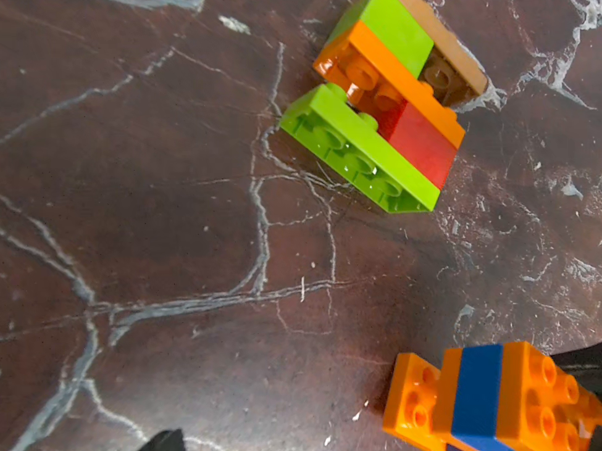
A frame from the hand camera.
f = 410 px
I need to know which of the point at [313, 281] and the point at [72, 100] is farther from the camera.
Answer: point at [313, 281]
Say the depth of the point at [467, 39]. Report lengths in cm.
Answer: 21.3
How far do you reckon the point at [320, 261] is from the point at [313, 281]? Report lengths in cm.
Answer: 0.8
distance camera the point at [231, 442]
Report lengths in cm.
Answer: 16.2
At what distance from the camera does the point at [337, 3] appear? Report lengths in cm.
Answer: 18.1
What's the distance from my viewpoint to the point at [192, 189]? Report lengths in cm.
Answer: 15.7
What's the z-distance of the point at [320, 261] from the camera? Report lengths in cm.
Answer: 17.7
